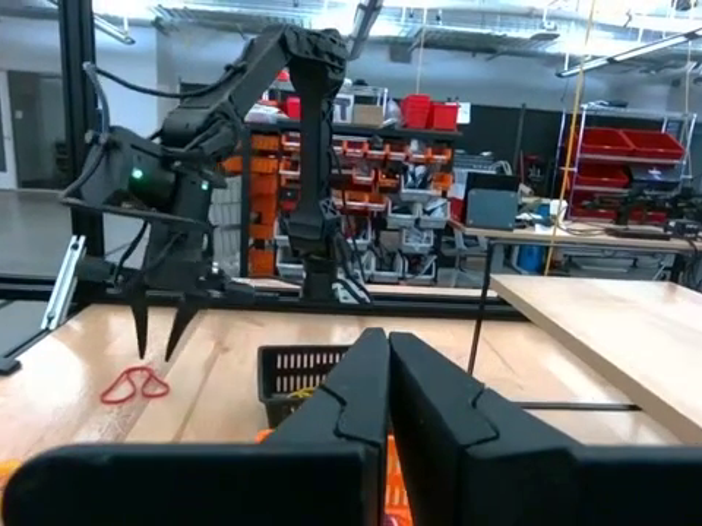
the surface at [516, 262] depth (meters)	3.5
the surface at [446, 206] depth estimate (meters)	2.3
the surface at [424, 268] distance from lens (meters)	2.4
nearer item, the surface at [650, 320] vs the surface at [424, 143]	surface at [650, 320]
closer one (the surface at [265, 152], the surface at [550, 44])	surface at [265, 152]
